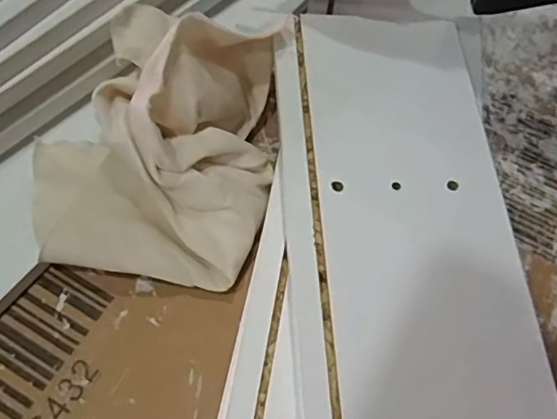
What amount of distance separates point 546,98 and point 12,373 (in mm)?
385

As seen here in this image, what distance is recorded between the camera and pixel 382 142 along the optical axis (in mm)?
304

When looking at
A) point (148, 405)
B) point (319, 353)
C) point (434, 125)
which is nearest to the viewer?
point (319, 353)

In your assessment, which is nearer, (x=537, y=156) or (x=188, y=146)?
(x=188, y=146)

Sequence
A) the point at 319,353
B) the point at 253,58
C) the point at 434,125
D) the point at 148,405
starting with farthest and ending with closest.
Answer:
the point at 253,58, the point at 434,125, the point at 148,405, the point at 319,353

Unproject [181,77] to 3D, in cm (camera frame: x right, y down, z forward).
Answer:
(-5.1, -7.0, 28.5)

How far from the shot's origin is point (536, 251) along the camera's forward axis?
0.329 meters

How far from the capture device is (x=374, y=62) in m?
0.327

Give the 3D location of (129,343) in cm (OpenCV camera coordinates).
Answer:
(-8.1, 7.3, 29.6)

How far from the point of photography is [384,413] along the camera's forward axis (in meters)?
0.239

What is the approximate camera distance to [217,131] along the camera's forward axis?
307 millimetres

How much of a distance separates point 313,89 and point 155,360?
17.7 centimetres

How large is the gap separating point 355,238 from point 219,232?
0.253 ft

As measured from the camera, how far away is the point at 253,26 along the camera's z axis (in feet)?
1.277

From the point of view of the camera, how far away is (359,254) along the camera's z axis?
0.271 meters

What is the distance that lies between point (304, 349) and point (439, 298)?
0.072 m

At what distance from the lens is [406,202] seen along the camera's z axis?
0.285 metres

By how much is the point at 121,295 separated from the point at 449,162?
0.658 feet

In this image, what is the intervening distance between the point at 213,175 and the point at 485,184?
0.151 m

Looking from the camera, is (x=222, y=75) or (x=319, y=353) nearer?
(x=319, y=353)

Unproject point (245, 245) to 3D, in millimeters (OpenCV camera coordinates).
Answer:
(-19, 21, 305)

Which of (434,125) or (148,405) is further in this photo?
(434,125)

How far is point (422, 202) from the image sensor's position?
0.286m
